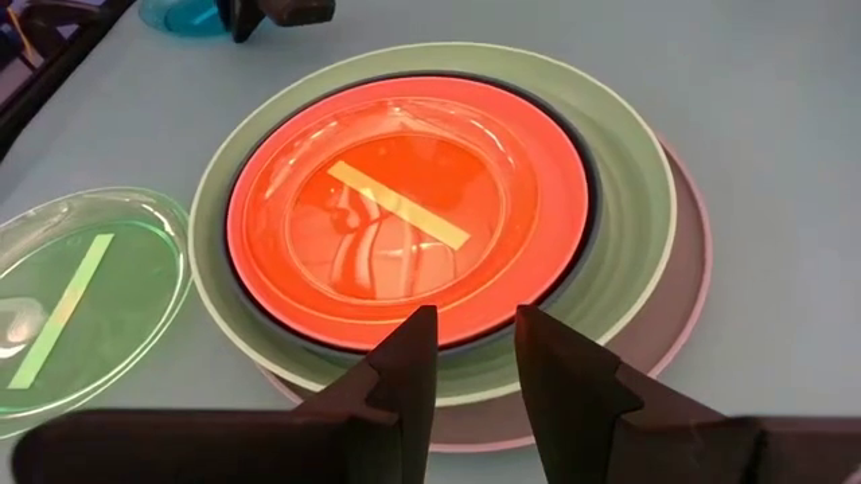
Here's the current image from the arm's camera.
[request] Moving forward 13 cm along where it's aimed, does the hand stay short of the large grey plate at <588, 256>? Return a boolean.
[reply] false
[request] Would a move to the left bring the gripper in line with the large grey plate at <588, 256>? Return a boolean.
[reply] false
